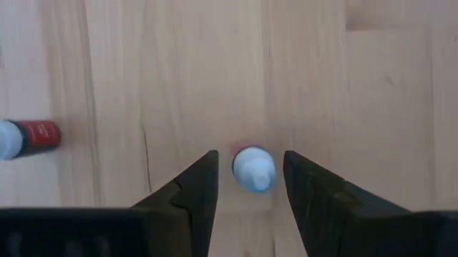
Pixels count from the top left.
<question>Suppose I flip the picture like a mirror. Where does the white-capped bottle at pixel column 252, row 169 land relative to the red-bodied bottle at pixel column 28, row 138: right or left?</question>
<answer>left</answer>
<question>After an up-down flip of the picture, where would the white-capped bottle at pixel column 252, row 169 sit relative to the red-bodied bottle at pixel column 28, row 138: left or right?</question>
<answer>right</answer>
